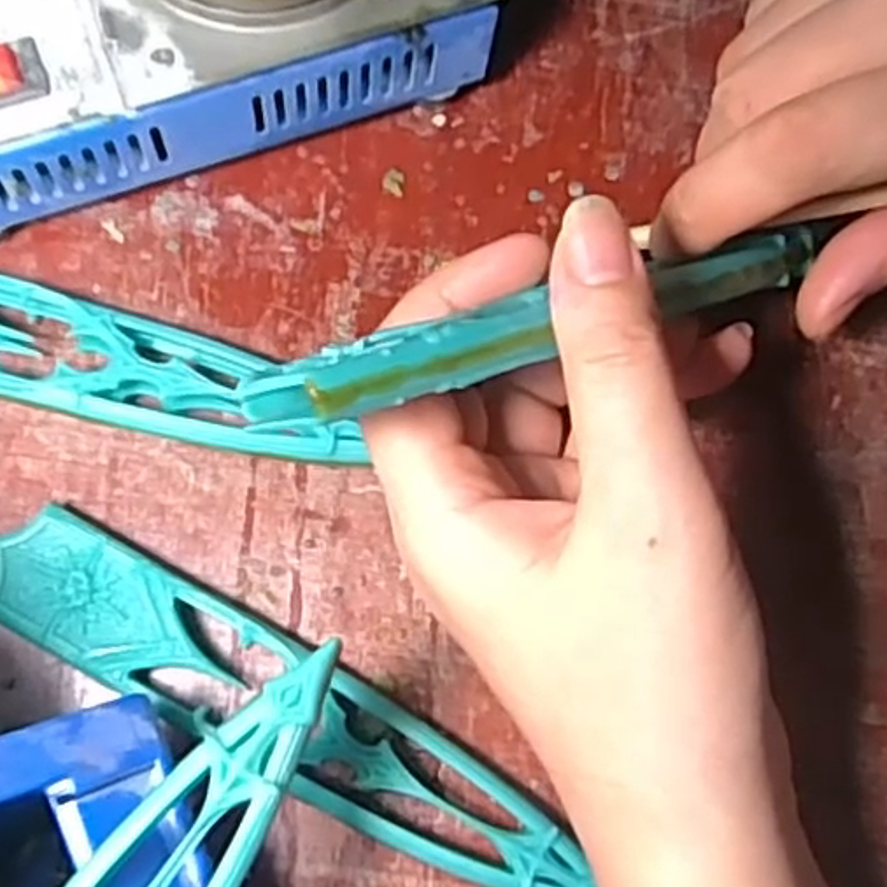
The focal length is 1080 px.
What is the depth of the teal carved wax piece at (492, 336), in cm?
22.5
